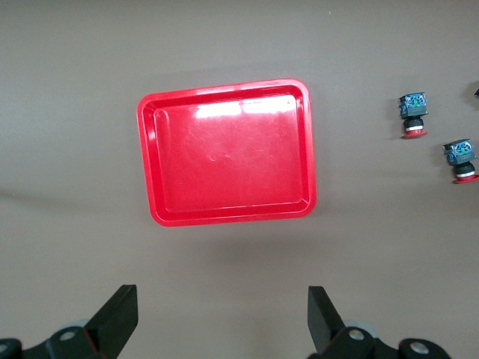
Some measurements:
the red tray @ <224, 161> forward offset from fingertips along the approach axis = 17 in
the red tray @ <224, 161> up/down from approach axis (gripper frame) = up 3 in
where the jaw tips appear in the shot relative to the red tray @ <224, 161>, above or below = below
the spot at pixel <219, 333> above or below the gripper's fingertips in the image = below
